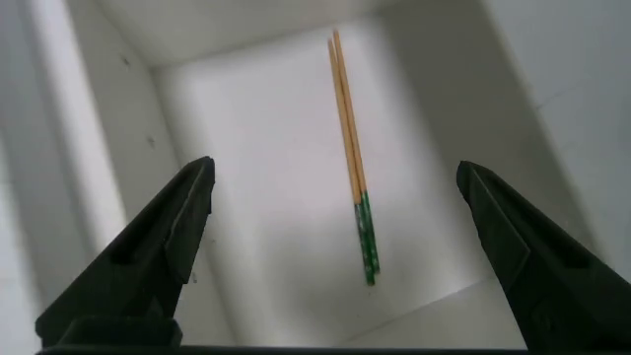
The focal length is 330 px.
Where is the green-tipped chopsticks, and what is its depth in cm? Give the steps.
Position in the image: (351, 168)
Opposite edges: (333, 32), (374, 283)
Apparent span = √((374 - 333)² + (283 - 32)²) = 254 px
True span ≈ 24.7 cm
Distance from the camera = focal length · true span / apparent span = 330 · 24.7 / 254 = 32.1 cm
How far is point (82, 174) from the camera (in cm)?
14.5
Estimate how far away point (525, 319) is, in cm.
8.5
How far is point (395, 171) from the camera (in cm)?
31.3
